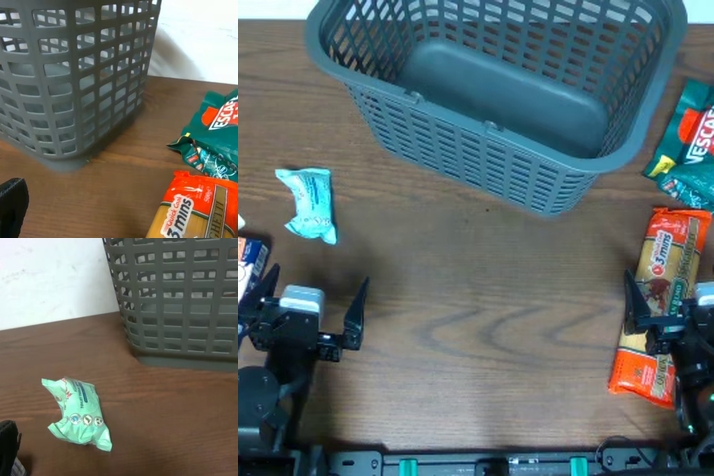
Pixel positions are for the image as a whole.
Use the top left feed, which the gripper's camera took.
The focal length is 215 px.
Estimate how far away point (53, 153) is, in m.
0.281
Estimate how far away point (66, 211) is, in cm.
25.8
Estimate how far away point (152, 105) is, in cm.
48.1
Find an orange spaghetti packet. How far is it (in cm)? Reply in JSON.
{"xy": [200, 211], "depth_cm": 23.7}
